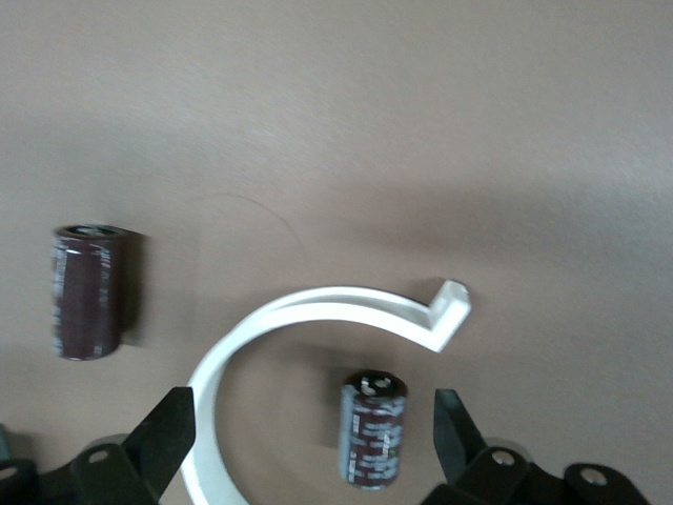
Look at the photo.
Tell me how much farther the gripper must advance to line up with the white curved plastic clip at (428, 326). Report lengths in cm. 1.4 cm in the pointing direction.
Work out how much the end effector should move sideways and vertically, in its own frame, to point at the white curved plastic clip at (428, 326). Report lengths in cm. Shift 4.8 cm right and 3.1 cm up.
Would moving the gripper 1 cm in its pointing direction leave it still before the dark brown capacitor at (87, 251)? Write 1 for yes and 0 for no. 1
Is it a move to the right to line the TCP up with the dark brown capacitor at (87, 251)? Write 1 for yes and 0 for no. 0
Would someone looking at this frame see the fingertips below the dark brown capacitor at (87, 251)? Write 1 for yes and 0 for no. 1.
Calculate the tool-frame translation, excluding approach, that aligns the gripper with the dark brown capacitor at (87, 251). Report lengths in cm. Move the gripper 10.6 cm left and 6.2 cm up.
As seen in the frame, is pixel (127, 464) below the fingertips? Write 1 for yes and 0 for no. 1.
